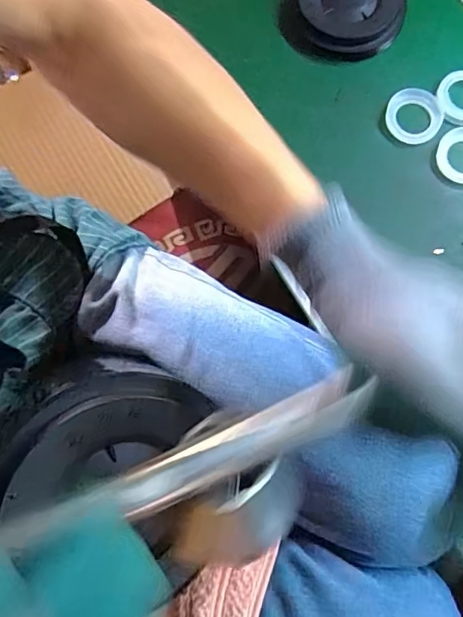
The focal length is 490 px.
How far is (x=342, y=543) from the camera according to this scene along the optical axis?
319 millimetres

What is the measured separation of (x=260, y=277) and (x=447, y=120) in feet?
0.874

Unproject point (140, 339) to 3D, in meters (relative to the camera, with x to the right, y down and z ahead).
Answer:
(-0.062, 0.020, 0.364)

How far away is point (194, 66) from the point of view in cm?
25.4

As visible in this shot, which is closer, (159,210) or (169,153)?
(169,153)

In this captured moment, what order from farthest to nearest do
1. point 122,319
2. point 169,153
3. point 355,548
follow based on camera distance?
point 122,319, point 355,548, point 169,153

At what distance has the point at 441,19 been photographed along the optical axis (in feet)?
1.615

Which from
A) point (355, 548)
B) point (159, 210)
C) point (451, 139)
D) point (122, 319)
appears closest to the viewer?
point (355, 548)

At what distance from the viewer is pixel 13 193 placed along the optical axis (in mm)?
433

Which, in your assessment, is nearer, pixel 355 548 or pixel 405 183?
pixel 355 548

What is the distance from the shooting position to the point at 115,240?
431 millimetres

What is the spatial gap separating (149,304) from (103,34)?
0.187 metres

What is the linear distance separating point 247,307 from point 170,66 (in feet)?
0.640

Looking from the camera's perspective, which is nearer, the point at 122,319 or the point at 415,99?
the point at 122,319

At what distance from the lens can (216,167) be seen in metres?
0.255

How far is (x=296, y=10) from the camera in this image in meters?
0.487

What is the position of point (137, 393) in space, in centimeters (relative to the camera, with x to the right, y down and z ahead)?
(-4.7, 4.2, 26.9)

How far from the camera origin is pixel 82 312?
383 mm

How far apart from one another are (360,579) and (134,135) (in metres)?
0.305

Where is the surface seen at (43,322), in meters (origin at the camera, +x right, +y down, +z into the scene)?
(-0.126, 0.007, 0.359)

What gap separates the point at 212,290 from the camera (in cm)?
40.0

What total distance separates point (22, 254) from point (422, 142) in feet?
1.259

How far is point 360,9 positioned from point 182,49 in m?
0.327
